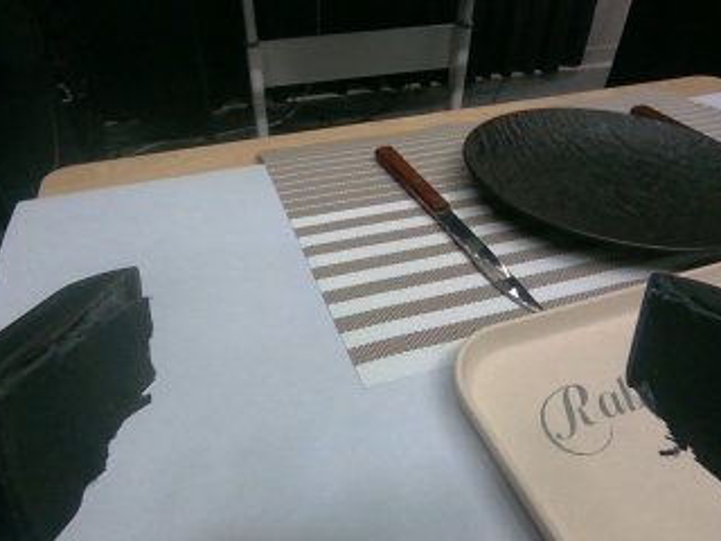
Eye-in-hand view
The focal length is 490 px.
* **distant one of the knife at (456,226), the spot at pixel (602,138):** The spot at pixel (602,138)
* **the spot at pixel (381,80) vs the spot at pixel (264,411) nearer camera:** The spot at pixel (264,411)
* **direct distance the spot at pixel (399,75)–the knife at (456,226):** 210 centimetres
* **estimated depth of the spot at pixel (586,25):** 240 centimetres
